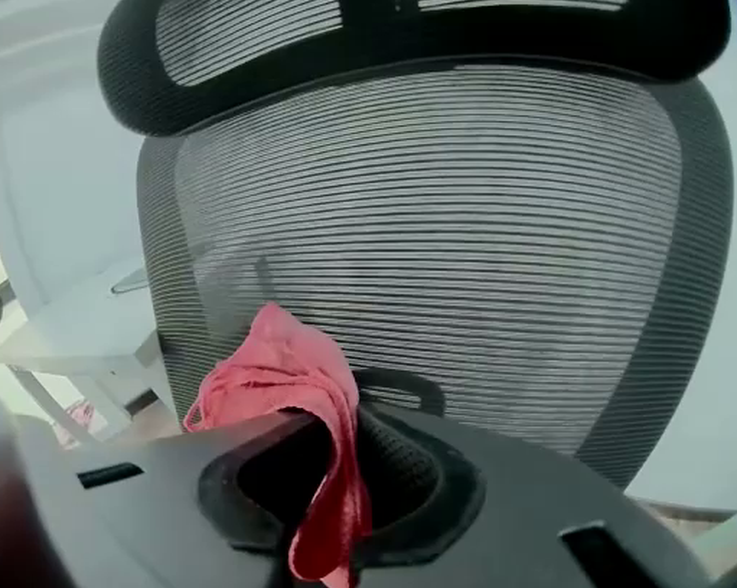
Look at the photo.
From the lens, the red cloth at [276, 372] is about 11 cm away.
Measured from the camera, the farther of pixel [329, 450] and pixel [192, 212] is pixel [192, 212].
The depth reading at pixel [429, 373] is 13 cm.
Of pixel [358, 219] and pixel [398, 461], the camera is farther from pixel [358, 219].
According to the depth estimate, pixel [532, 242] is 10 cm from the camera.
